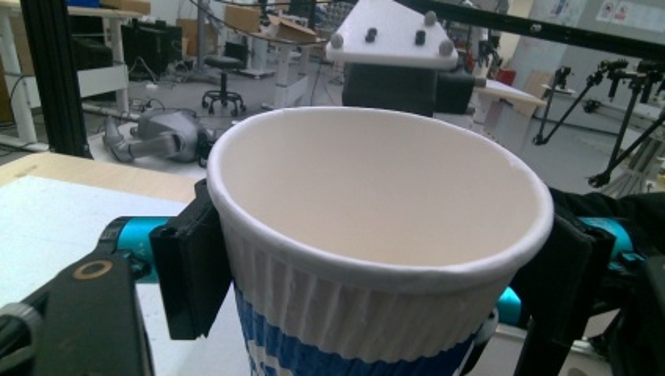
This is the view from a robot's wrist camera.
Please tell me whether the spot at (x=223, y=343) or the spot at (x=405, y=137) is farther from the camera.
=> spot at (x=223, y=343)
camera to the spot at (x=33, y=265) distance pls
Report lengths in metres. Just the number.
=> 0.342
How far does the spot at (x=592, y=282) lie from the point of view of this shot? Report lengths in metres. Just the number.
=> 0.070
